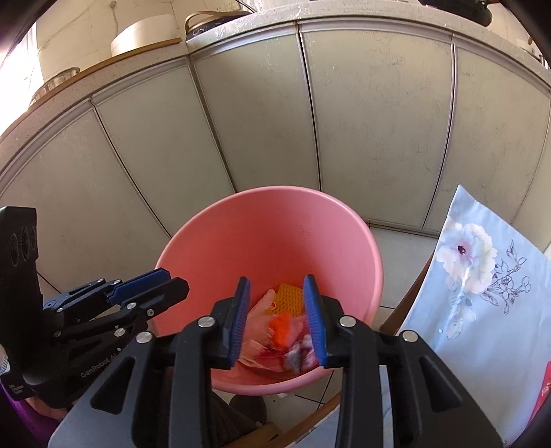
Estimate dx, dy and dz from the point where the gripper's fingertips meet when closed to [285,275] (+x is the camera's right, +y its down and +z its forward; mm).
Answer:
(14, 44, 222)

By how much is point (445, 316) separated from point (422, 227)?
0.666 m

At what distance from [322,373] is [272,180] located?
0.732 metres

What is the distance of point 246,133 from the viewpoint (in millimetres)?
671

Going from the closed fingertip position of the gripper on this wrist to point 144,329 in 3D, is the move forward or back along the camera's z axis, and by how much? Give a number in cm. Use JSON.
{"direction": "back", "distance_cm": 2.8}

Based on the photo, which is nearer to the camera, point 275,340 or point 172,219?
point 275,340

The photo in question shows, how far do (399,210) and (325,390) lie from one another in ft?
2.013

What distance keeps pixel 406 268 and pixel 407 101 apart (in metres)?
0.537

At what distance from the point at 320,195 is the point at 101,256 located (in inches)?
21.17

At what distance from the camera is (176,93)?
1.681ft

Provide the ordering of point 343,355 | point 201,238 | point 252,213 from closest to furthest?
1. point 343,355
2. point 201,238
3. point 252,213

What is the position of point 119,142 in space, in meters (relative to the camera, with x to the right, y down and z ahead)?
(-0.398, -0.216, 0.399)

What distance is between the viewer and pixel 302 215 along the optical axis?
0.851 ft

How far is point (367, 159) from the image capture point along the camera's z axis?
567 millimetres

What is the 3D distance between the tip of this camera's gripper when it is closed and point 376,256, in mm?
88

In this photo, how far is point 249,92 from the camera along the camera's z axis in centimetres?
54.7

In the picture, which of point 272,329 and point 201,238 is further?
point 272,329

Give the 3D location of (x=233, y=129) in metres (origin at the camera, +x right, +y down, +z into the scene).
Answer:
(-0.148, -0.341, 0.677)

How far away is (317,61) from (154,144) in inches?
19.63

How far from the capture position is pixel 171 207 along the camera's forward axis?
61.1cm

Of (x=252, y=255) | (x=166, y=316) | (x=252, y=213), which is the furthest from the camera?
(x=252, y=255)

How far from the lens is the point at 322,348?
0.226 ft

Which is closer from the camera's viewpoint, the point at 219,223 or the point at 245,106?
the point at 219,223

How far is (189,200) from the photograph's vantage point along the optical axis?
0.681 meters

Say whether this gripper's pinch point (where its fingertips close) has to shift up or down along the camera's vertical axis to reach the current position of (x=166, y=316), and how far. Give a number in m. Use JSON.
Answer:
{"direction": "down", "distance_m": 0.050}

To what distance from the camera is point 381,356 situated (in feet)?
0.206

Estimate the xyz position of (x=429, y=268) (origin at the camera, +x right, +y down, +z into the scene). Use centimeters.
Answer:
(13.2, 3.5, 14.5)
